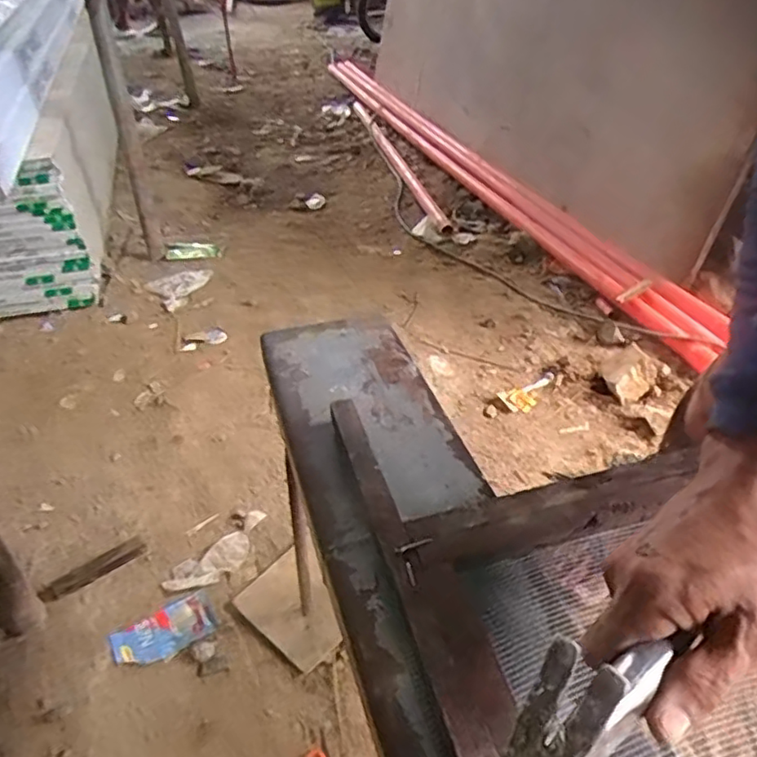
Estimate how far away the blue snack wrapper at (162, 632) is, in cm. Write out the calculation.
Opposite edges: (113, 660), (212, 608)
Real size ≈ 15.4 cm
Size in the image = √((212 − 113)² + (660 − 608)²) = 112 px
Focal length ≈ 630 px
Distance = focal length × real size ÷ size in the image = 630 × 15.4 ÷ 112 = 86.6 cm
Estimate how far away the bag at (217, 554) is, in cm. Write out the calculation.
Opposite edges: (172, 593), (265, 513)
Real size ≈ 18.9 cm
Size in the image = √((265 − 172)² + (593 − 513)²) = 123 px
Distance = focal length × real size ÷ size in the image = 630 × 18.9 ÷ 123 = 96.8 cm
